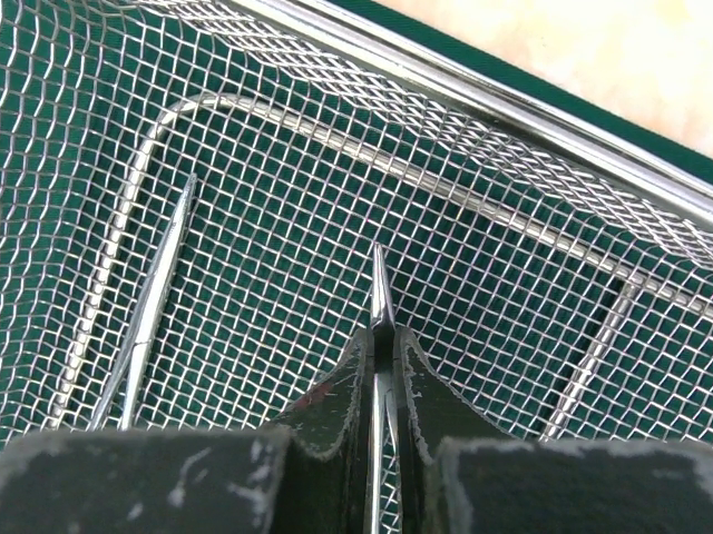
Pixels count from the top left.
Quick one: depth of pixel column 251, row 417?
16.5 centimeters.

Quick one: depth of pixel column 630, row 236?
13.8 centimeters.

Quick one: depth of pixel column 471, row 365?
15.2 centimeters.

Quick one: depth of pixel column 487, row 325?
15.0 centimeters.

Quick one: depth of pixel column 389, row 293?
14.3 centimeters.

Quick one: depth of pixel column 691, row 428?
14.5 centimeters.

